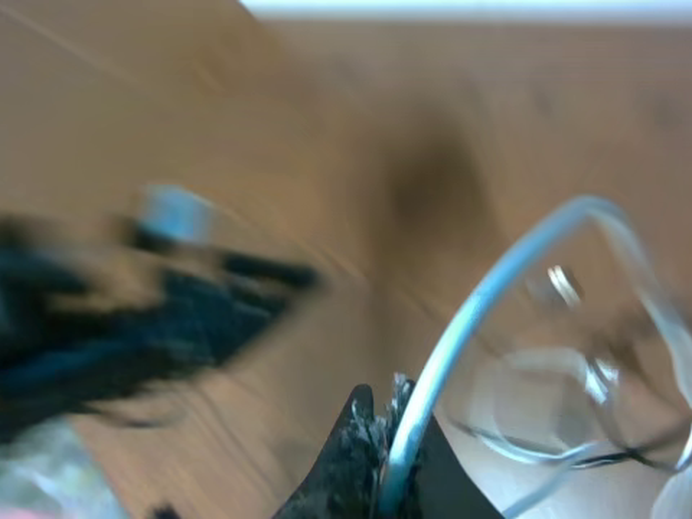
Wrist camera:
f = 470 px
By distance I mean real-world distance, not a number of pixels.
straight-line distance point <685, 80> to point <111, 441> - 885mm
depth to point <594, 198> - 409mm
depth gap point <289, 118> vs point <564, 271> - 292mm
